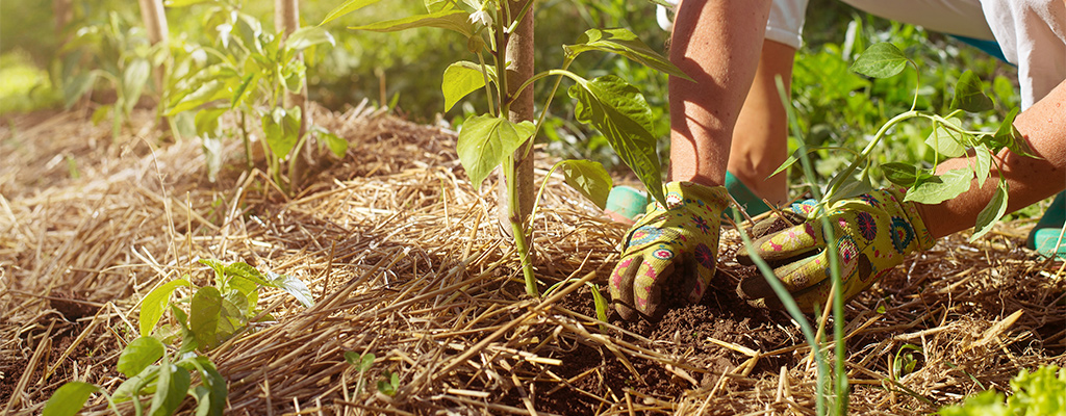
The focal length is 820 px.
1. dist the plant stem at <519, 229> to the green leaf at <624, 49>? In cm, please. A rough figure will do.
21
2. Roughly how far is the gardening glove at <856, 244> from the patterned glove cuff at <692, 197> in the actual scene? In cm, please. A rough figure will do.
18
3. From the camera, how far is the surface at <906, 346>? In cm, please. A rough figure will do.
88
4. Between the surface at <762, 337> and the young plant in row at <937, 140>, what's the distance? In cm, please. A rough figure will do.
28
